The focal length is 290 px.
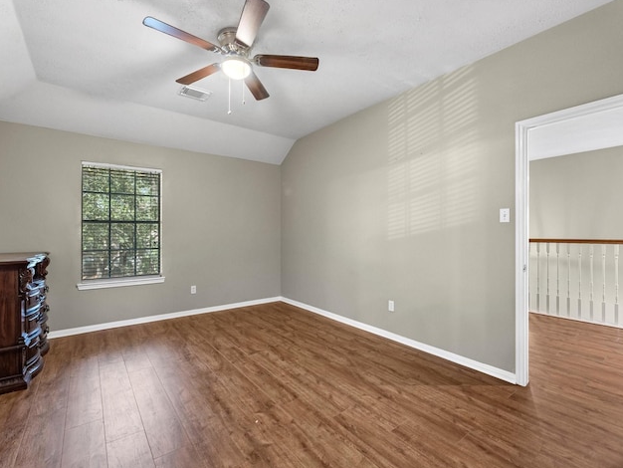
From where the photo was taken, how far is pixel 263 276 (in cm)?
507

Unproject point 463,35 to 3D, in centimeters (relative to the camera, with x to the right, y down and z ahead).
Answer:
(117, -153, 226)

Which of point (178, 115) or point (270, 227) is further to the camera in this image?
point (270, 227)

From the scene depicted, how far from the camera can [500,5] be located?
1958 mm

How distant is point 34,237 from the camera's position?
10.9 ft

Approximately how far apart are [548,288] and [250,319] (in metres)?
4.46

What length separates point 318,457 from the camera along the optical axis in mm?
1592

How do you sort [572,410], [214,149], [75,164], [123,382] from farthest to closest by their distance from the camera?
[214,149] → [75,164] → [123,382] → [572,410]

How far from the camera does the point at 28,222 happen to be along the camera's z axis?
3.28m

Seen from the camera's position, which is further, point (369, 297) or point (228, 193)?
point (228, 193)

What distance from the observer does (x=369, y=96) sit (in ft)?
10.8

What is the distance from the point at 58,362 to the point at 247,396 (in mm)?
2009

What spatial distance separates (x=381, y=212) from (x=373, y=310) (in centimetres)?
119

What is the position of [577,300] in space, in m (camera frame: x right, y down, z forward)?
(3.75, 0.93, 4.16)

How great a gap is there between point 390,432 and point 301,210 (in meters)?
3.46

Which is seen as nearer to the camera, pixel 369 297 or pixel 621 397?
pixel 621 397

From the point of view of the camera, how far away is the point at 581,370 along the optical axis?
257 centimetres

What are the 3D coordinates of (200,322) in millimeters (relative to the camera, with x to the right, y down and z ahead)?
(-1525, 1209, 3992)

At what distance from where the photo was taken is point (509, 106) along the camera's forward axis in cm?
244

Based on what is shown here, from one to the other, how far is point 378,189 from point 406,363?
1917mm

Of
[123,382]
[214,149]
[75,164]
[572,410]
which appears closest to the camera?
[572,410]

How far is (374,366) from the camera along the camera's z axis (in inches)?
105

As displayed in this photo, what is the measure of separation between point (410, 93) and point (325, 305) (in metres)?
2.91
